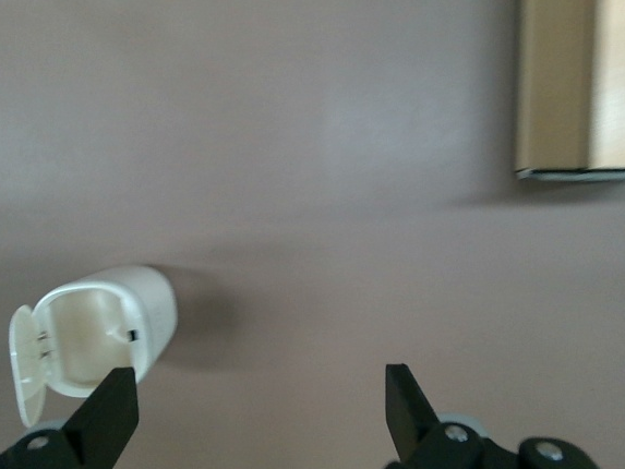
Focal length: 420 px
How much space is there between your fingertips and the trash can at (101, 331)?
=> Around 40.5cm, I'd say.
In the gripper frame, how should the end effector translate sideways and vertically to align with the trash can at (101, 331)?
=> Move 21.5cm left and 12.3cm down.
